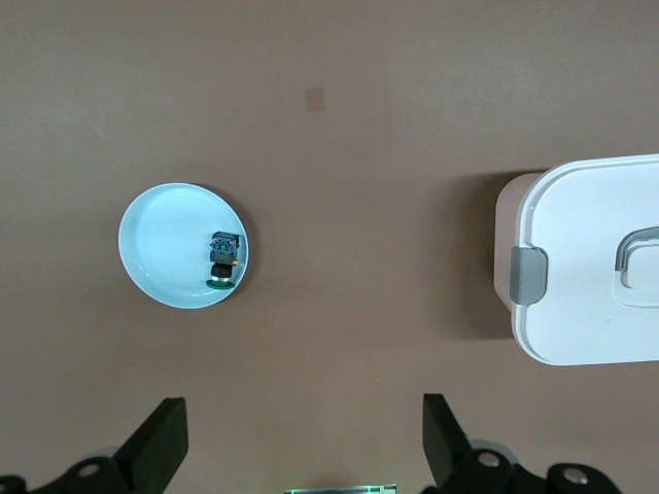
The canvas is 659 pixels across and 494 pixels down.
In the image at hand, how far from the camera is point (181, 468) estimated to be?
0.69m

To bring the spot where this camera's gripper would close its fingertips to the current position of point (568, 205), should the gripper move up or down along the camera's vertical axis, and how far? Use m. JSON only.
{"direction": "up", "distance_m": 0.110}

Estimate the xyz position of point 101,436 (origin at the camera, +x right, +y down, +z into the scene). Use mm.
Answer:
(-391, 314, 669)

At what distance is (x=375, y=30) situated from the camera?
508mm

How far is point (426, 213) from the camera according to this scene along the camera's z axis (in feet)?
1.87

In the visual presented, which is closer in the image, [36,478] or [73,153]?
[73,153]

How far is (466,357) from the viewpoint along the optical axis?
0.63 meters

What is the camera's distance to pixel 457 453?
113 mm

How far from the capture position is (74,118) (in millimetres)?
537

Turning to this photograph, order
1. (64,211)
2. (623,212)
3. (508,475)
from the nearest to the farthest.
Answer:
(508,475), (623,212), (64,211)

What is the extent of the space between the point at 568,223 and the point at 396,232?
0.731 feet

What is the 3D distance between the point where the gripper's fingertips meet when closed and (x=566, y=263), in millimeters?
377

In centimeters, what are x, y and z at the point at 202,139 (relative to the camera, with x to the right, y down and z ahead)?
(-17.8, -15.3, 54.4)

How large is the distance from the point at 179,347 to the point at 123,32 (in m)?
0.45

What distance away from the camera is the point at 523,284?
0.43 metres

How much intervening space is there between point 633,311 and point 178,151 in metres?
0.60

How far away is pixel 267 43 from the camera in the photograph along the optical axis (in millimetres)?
513

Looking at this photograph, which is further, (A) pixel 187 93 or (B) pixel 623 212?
(A) pixel 187 93

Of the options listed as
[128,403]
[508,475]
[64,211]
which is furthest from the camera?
[128,403]

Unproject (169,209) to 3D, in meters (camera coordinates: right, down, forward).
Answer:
(-0.232, -0.060, 0.566)

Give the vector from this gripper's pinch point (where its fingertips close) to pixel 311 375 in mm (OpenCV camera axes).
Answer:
(-24, 135, 473)

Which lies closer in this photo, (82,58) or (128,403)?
(82,58)

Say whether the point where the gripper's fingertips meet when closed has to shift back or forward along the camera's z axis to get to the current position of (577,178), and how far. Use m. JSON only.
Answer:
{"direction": "forward", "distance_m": 0.241}

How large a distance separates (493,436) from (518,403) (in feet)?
0.24

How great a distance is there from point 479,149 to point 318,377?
41.8 cm

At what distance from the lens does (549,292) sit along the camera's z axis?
0.44 m

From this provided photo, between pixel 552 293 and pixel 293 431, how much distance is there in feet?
1.51
